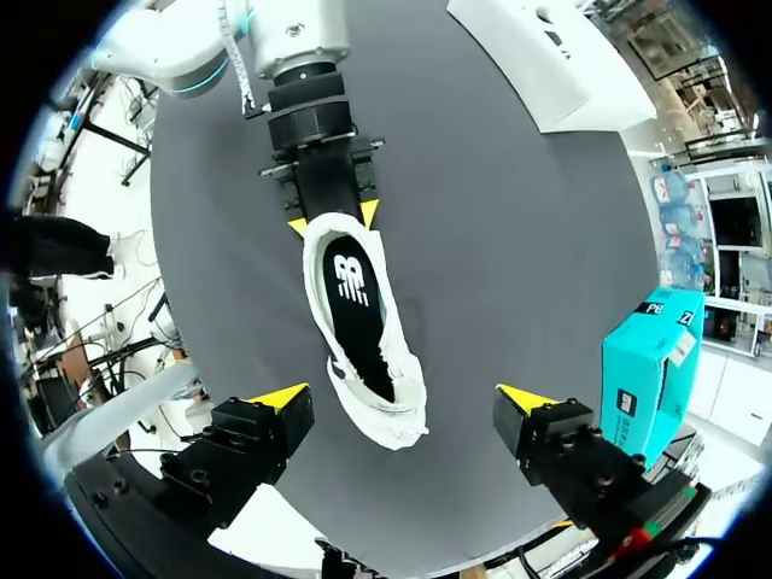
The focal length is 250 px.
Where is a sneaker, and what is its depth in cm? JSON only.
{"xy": [355, 290], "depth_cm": 25.9}
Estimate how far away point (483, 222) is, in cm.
32.3
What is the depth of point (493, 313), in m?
0.339
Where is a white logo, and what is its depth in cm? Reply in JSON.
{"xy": [346, 265], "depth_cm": 25.5}
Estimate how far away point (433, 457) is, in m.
0.354
